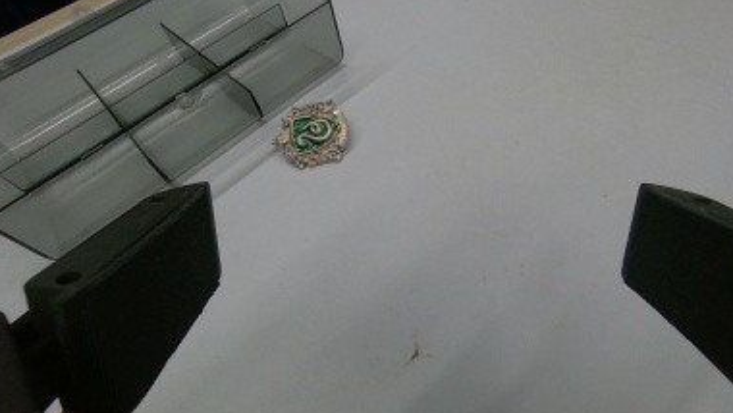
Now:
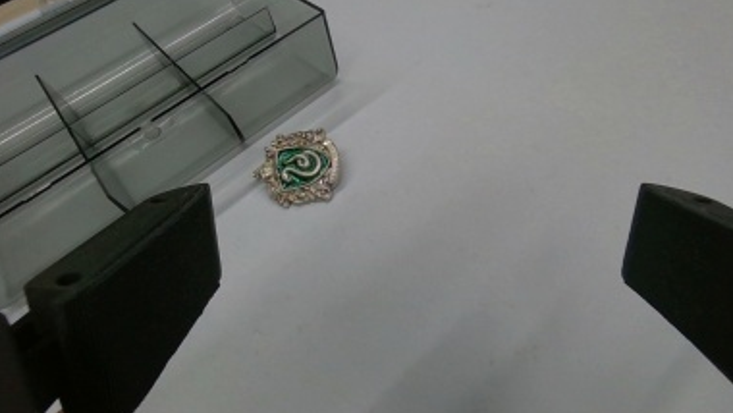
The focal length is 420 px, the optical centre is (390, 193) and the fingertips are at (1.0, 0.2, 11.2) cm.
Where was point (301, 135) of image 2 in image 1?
[314, 106]
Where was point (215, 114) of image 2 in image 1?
[235, 96]
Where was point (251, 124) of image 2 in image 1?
[268, 102]
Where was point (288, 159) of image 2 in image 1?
[302, 126]
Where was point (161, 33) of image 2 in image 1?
[185, 32]
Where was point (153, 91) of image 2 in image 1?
[179, 80]
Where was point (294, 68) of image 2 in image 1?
[303, 56]
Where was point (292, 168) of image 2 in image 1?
[306, 134]
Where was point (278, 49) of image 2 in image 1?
[289, 37]
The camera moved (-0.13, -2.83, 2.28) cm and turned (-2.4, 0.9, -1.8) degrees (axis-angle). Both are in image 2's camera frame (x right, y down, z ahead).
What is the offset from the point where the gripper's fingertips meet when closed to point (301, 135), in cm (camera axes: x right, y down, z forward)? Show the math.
Match in image 1: (314, 106)
Lens distortion: small
Without the rotation = (314, 106) rotated by (2.4, -0.9, 1.8) degrees = (309, 85)
Disparity in y = 85 - 135 = -50 px
Pixels from centre = 85 - 193 = -108 px
Depth = (focal length × move down - pixels from centre × move ahead) / disparity = (420 × (-2.83) - (-108) × 2.28) / (-50) = (-1188.6 - (-246.24)) / (-50) = -942.36 / (-50) = 18.8 cm
Right of the camera = (x - centre x) × depth / focal length = (301 - 390) × 18.8 / 420 = -4.0 cm
Down from the camera = (y - centre y) × depth / focal length = (135 - 193) × 18.8 / 420 = -2.6 cm
Offset = (right, down, depth) - fingertips = (-4.0, -2.6, 18.8) - (1.0, 0.2, 11.2) = (-5.0, -2.8, 7.6) cm
If I closed now, would that point be between the fingertips? no
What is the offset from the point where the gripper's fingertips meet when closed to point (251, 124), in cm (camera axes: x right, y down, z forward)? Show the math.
Match in image 1: (268, 102)
Lens distortion: small
Without the rotation = (268, 102) rotated by (2.4, -0.9, 1.8) degrees = (263, 79)
Disparity in y = 79 - 124 = -45 px
Pixels from centre = 79 - 193 = -114 px
Depth = (focal length × move down - pixels from centre × move ahead) / disparity = (420 × (-2.83) - (-114) × 2.28) / (-45) = (-1188.6 - (-259.92)) / (-45) = -928.68 / (-45) = 20.6 cm
Right of the camera = (x - centre x) × depth / focal length = (251 - 390) × 20.6 / 420 = -6.8 cm
Down from the camera = (y - centre y) × depth / focal length = (124 - 193) × 20.6 / 420 = -3.4 cm
Offset = (right, down, depth) - fingertips = (-6.8, -3.4, 20.6) - (1.0, 0.2, 11.2) = (-7.8, -3.6, 9.4) cm
If I closed now, would that point be between the fingertips? no
